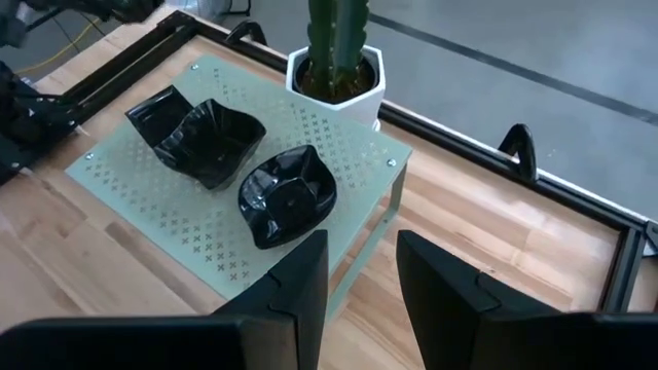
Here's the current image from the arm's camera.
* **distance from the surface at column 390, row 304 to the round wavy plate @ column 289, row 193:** 214 mm.
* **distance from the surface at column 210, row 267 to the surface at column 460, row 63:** 1890 mm.
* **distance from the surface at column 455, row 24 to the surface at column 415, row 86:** 595 mm.
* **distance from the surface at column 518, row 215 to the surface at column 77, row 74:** 858 mm.
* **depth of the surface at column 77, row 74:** 675 mm.
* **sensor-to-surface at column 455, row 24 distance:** 2011 mm.
